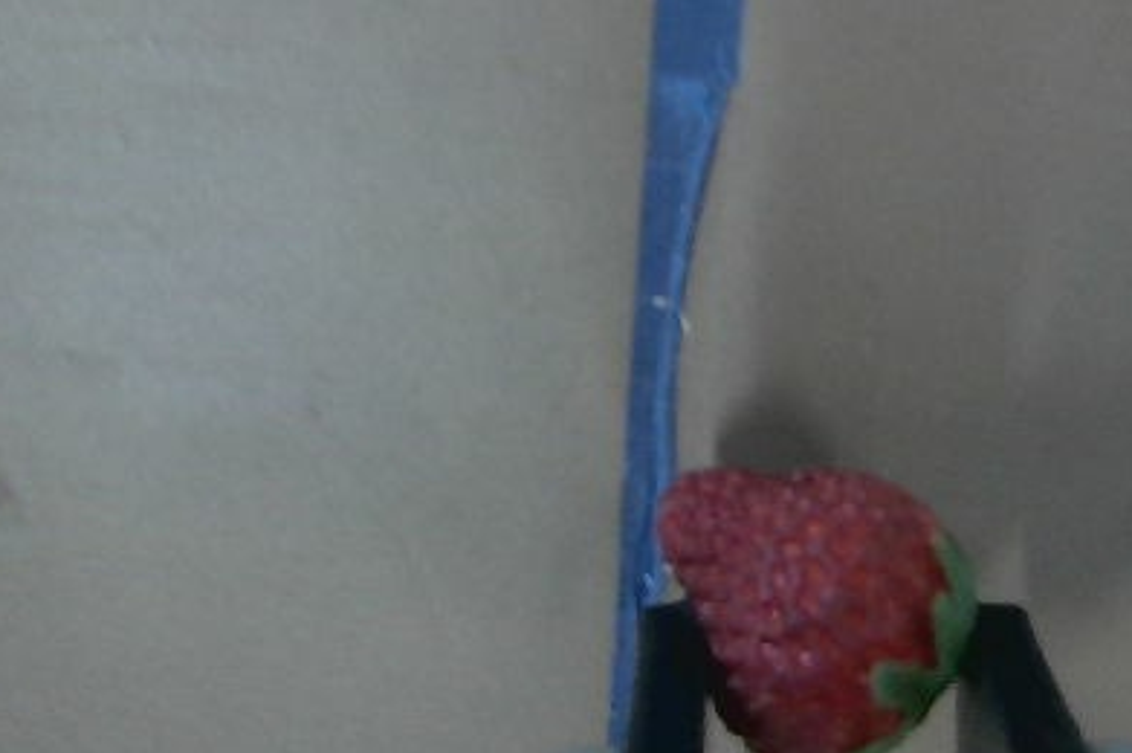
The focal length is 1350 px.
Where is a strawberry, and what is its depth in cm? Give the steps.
Location: (826, 580)
Edges: (709, 648), (964, 562)
Apparent size = √((964 − 709)² + (648 − 562)²) = 269 px
Physical size ≈ 2.9 cm
Distance = focal length × physical size ÷ apparent size = 1350 × 2.9 ÷ 269 = 14.6 cm
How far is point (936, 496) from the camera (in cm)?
16.7
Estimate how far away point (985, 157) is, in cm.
15.4
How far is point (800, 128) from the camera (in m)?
0.154
